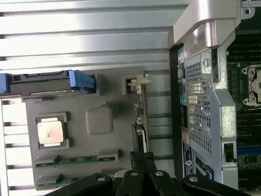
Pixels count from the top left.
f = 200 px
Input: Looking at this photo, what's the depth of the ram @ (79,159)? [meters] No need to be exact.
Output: 0.35 meters
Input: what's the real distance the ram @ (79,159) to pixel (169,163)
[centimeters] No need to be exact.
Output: 17 centimeters
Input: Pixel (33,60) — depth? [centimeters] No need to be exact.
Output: 36 centimeters
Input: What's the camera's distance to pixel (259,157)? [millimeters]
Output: 358 millimeters
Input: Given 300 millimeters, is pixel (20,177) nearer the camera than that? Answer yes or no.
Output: no
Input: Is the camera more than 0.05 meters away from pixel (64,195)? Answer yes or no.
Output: yes
